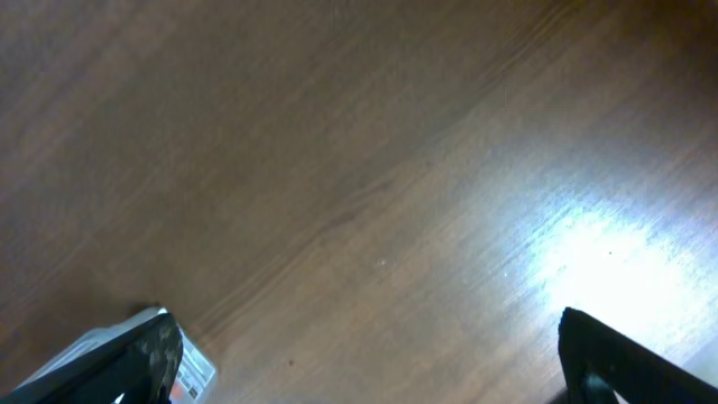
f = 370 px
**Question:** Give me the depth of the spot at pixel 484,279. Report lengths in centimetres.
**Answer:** 40.2 centimetres

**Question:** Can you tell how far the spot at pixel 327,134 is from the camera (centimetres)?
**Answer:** 39.1 centimetres

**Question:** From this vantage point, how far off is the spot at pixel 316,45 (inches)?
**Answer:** 15.2 inches

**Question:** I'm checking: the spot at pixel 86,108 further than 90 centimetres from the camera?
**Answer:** nope

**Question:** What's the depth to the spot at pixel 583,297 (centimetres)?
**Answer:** 40.3 centimetres

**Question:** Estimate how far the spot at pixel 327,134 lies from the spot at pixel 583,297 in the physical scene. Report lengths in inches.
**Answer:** 13.3 inches

